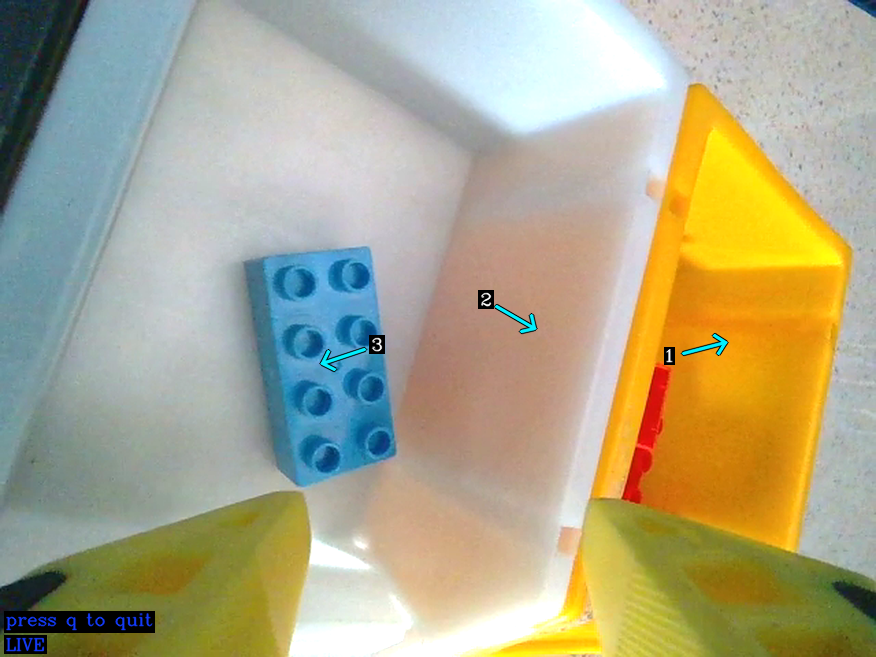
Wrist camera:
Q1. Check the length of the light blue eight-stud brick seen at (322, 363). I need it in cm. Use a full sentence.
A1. Judging from the image, the light blue eight-stud brick seen at (322, 363) is about 6.2 centimeters long.

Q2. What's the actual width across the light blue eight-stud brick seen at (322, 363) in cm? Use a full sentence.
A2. The span of the light blue eight-stud brick seen at (322, 363) from edge to edge is 3.4 centimeters.

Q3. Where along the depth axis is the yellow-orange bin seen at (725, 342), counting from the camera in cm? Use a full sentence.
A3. As far as I can tell, the yellow-orange bin seen at (725, 342) is 22.5 centimeters from the camera.

